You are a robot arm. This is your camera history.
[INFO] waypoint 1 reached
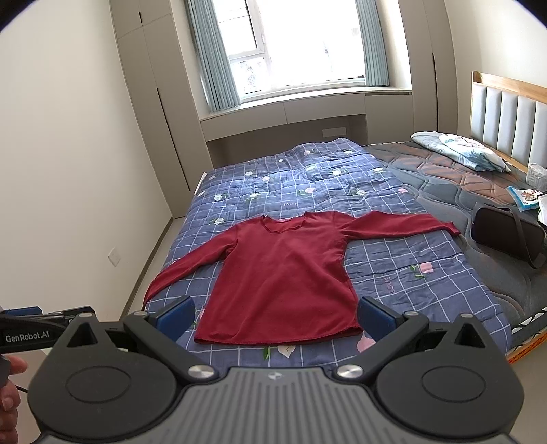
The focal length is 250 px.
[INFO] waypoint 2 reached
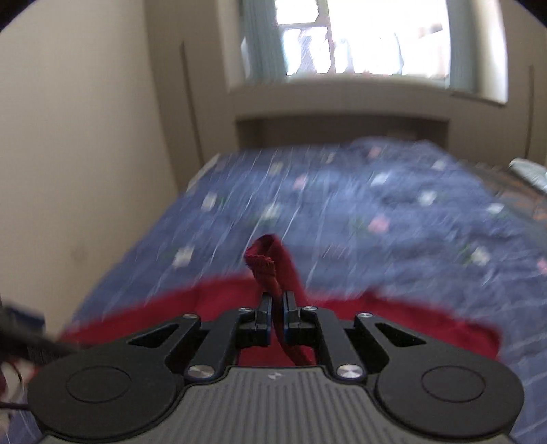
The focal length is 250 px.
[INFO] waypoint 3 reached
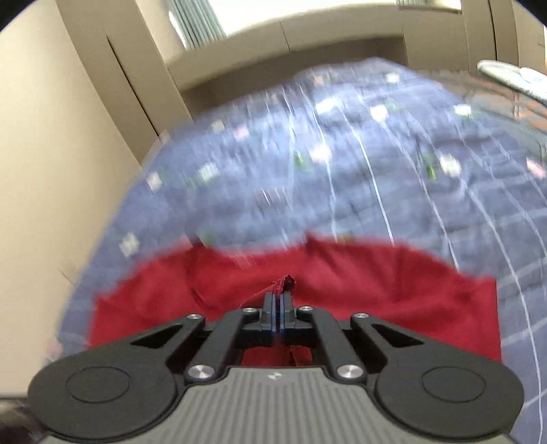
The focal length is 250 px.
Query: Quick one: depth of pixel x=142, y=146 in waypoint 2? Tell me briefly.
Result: 137.6 cm from the camera.
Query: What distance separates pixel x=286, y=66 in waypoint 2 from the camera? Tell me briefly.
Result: Depth: 155.7 cm.
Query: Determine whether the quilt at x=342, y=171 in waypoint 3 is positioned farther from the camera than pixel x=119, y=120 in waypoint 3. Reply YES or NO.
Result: NO
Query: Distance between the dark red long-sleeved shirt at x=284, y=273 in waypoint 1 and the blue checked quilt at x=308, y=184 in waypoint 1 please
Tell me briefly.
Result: I'd say 59.1 cm.
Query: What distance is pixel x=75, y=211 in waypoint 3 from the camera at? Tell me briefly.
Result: It's 104.7 cm away.
